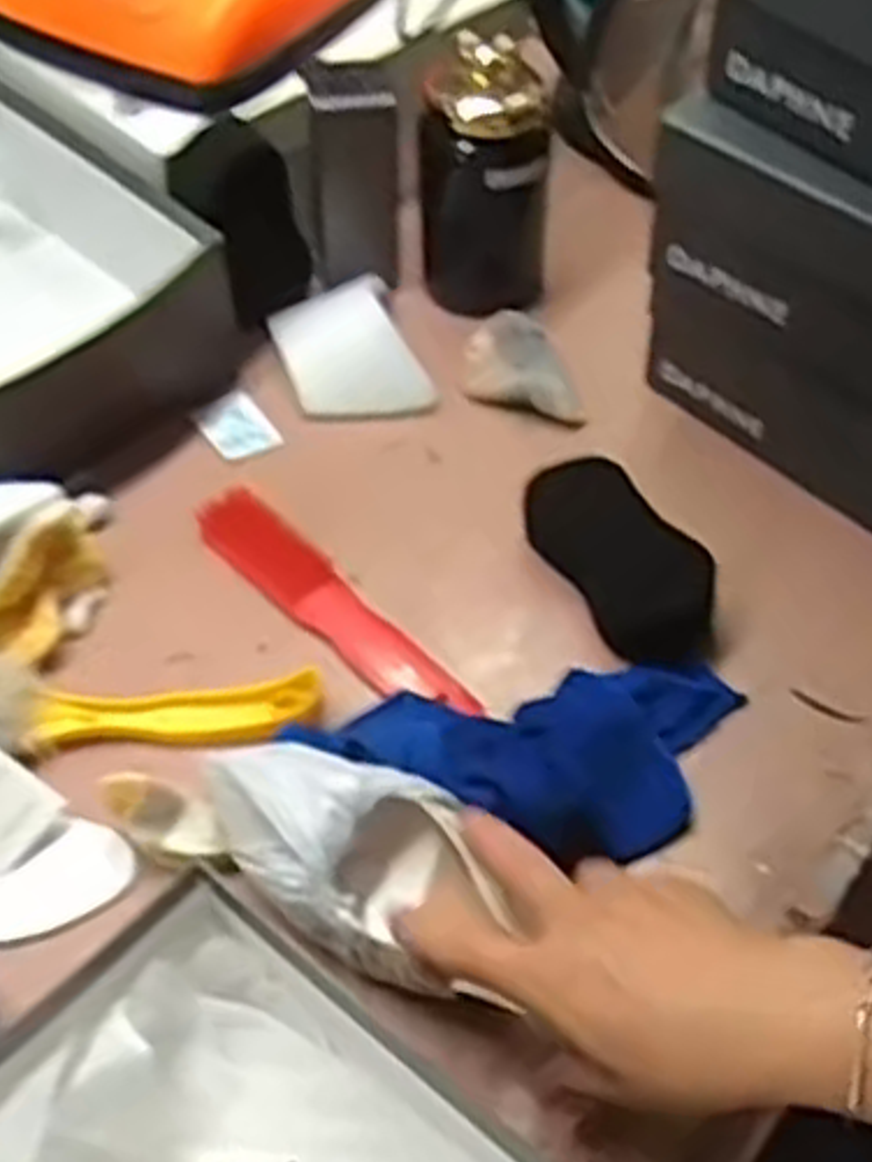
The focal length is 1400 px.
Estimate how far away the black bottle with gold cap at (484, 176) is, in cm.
81.3
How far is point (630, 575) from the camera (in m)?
0.705
